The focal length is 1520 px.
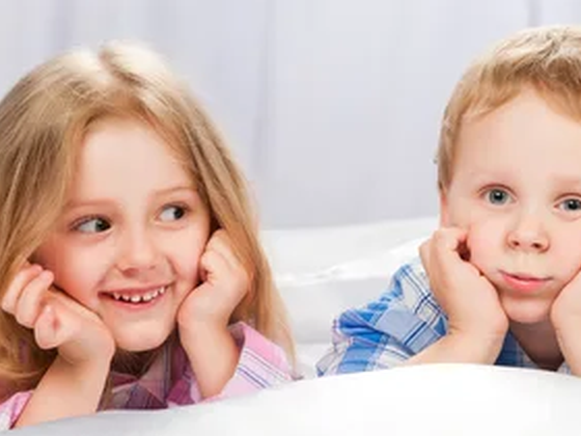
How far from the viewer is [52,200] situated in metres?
1.20

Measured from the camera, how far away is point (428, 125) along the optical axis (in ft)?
10.3

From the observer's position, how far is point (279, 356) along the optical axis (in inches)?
50.5

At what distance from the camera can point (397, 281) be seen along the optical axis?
1.41m

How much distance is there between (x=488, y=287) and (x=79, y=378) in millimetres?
334

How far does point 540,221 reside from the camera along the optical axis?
3.89 ft

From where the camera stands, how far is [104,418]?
99 centimetres

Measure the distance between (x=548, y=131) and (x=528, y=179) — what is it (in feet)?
0.13

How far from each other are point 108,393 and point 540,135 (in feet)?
1.43

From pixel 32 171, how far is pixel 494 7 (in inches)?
80.0

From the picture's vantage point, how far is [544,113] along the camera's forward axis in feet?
3.87

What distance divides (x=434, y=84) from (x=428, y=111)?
0.19 feet

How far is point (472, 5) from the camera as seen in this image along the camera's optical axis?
10.2 ft

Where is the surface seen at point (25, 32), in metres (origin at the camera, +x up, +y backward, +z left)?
(0.38, -3.17, 0.54)

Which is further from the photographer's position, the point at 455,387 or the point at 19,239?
the point at 19,239

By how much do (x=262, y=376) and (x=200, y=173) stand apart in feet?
0.57

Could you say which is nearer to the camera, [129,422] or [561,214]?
[129,422]

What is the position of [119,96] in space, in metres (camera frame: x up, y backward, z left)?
(0.10, -1.25, 0.14)

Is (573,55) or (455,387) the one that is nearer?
(455,387)

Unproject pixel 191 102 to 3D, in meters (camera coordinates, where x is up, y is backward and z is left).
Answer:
(0.10, -1.28, 0.08)

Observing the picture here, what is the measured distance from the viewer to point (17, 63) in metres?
3.17
